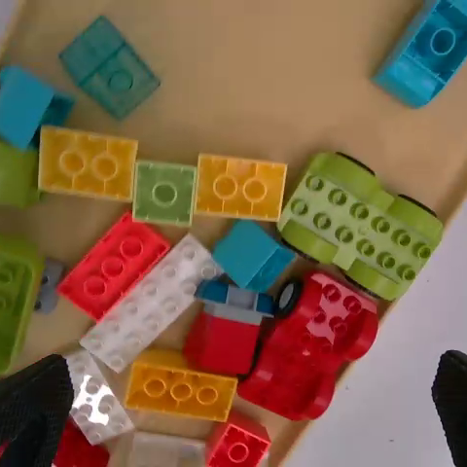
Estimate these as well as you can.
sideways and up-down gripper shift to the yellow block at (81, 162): Left: 0.089 m, up: 0.021 m.
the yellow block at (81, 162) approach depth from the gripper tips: 0.122 m.
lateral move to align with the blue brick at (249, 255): Left: 0.002 m.
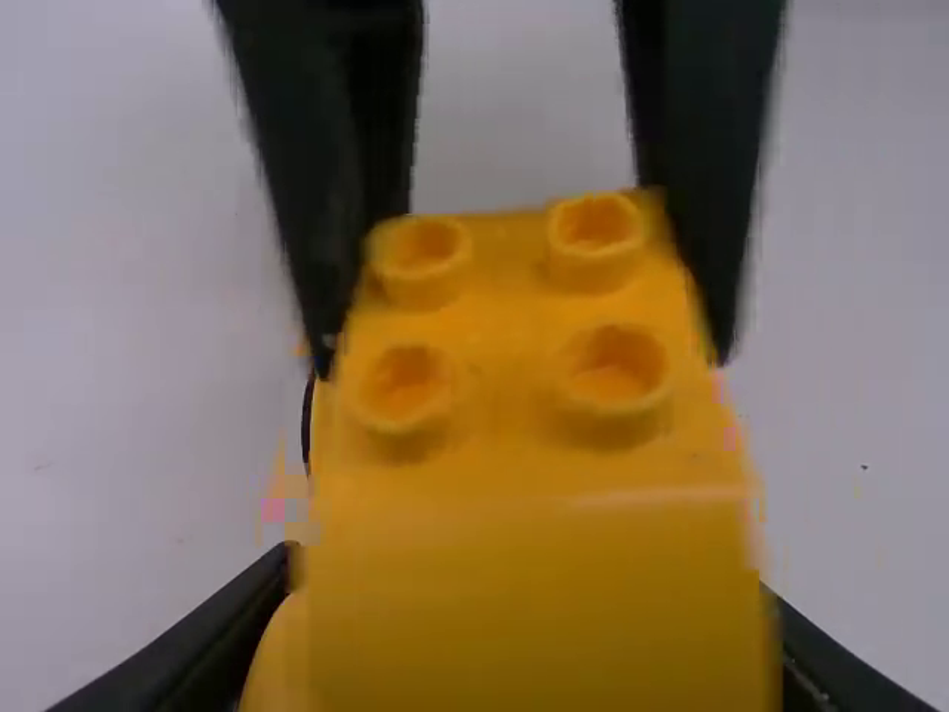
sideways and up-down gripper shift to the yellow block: Right: 0.003 m, up: 0.043 m.
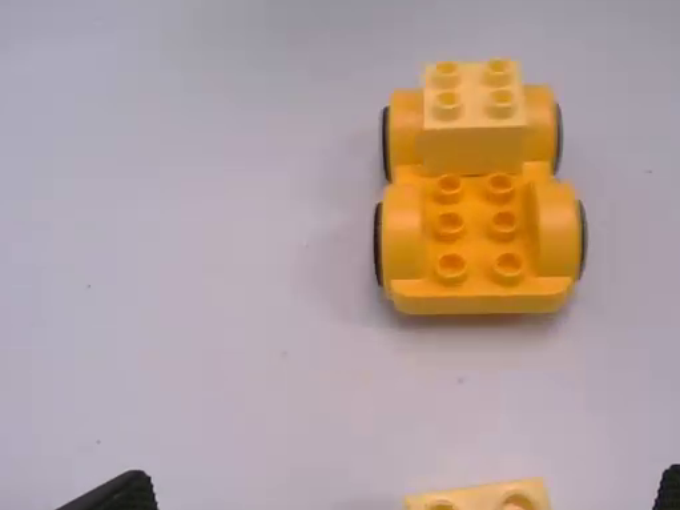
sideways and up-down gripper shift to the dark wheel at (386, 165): Left: 0.007 m, up: 0.038 m.
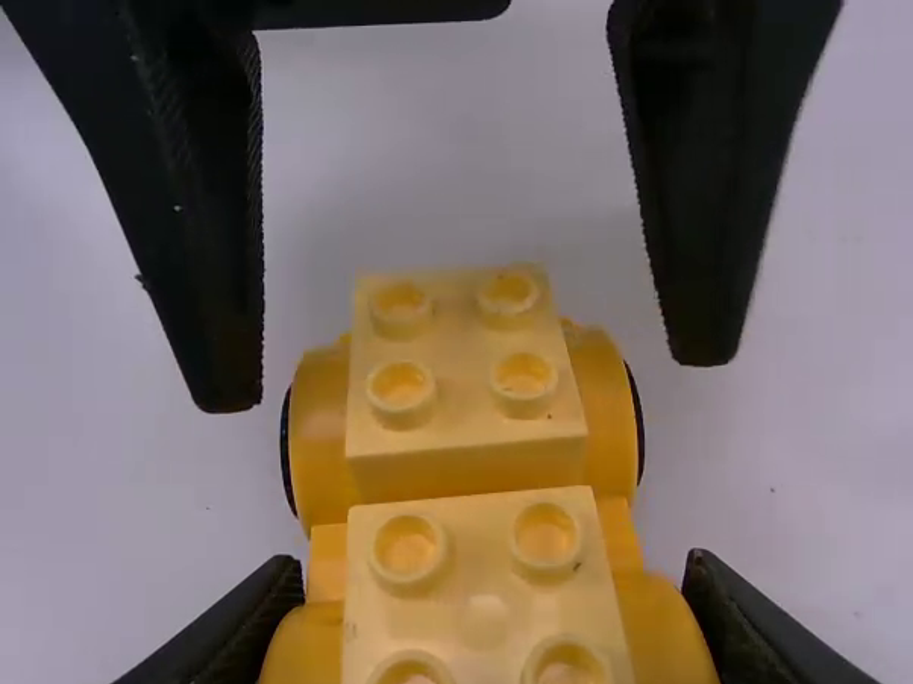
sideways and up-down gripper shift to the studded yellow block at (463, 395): Left: 0.004 m, up: 0.034 m.
